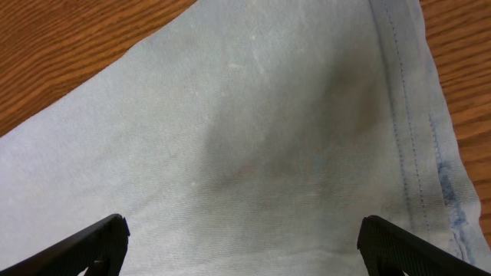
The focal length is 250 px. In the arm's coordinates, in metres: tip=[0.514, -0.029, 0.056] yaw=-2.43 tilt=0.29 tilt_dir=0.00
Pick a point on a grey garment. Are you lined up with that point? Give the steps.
Grey garment: at (258, 133)
Spot straight below the gripper: (265, 172)
Gap right in the picture ≈ -0.005 m
Gap up in the picture ≈ 0.024 m
Picture right, in the arm's axes = (cos(yaw), sin(yaw)) = (cos(-2.43), sin(-2.43)) = (-0.757, -0.653)
Picture up, in the arm's axes = (-sin(yaw), cos(yaw)) = (0.653, -0.757)
Move = gap right * picture right + gap up * picture up = -0.005 * (-0.757, -0.653) + 0.024 * (0.653, -0.757) = (0.019, -0.015) m
New position = tip + move = (0.514, -0.029) + (0.019, -0.015) = (0.533, -0.044) m
Length of the move = sqrt(0.019^2 + (-0.015)^2) = 0.024 m
Lined up (within 0.02 m)? 0.024 >= 0.02, so no
